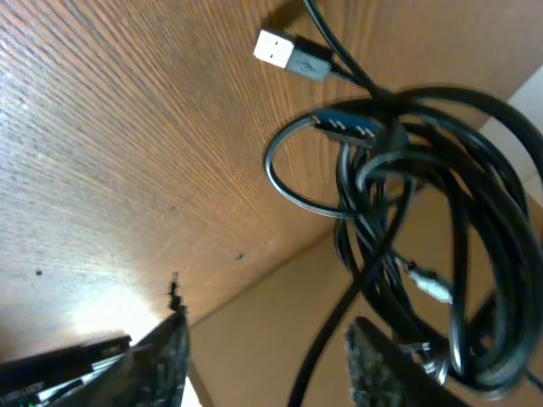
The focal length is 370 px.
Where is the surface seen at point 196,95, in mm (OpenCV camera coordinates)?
(-30, -43, 148)

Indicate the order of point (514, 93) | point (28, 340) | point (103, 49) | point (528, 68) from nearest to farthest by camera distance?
point (103, 49), point (28, 340), point (528, 68), point (514, 93)

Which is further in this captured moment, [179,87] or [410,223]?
[410,223]

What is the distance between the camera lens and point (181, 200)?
22.5 centimetres

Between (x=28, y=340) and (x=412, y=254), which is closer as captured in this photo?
(x=28, y=340)

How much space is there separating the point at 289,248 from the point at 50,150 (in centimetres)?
53.3

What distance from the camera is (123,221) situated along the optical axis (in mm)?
204

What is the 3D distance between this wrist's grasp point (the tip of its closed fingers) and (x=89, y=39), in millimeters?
95

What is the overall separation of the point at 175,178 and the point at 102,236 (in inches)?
2.13

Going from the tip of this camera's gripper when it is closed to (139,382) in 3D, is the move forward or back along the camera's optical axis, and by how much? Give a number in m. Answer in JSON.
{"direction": "back", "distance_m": 0.034}

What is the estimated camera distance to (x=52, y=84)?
0.107 m

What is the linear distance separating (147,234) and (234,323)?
0.622 m

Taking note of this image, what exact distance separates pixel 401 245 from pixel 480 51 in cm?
54.7

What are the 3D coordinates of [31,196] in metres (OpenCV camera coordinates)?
(-0.093, -0.003, 0.143)

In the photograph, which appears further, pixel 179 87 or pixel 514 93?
pixel 514 93

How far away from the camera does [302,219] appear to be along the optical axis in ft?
1.605

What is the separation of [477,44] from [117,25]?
0.980ft

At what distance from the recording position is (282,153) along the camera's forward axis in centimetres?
25.4

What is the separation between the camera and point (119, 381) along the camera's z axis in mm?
61

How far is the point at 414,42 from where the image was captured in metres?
0.222

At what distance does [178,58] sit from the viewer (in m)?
0.126

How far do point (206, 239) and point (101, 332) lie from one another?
17.8 cm

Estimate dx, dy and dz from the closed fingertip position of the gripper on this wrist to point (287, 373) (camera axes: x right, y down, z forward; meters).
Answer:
(0.034, 0.325, 0.675)

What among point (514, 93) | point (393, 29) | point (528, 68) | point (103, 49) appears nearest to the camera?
point (103, 49)

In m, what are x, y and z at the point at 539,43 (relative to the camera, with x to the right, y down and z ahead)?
(0.314, -0.188, 0.422)

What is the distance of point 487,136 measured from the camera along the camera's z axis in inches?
31.84

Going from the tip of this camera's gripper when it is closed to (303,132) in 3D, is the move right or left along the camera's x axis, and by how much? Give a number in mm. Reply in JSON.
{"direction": "right", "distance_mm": 21}
